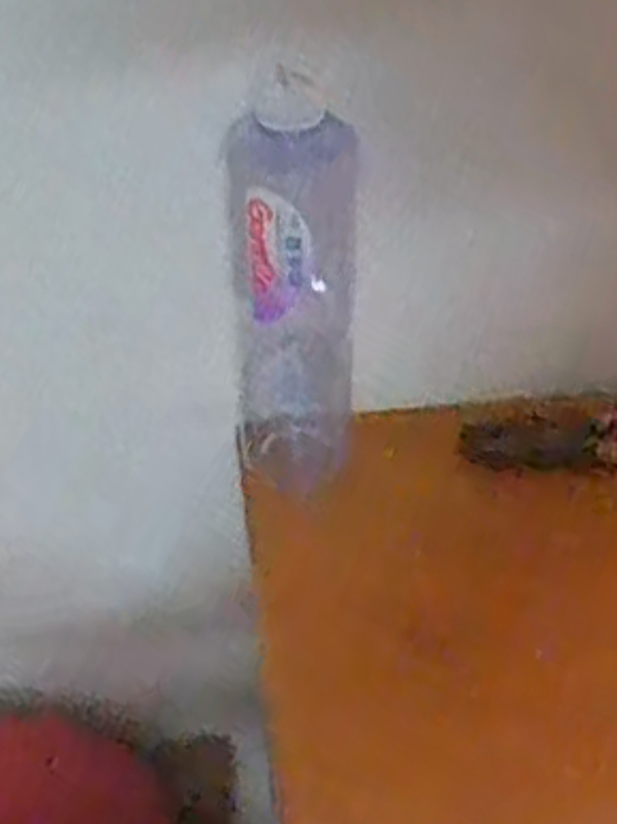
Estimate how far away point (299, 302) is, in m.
0.607
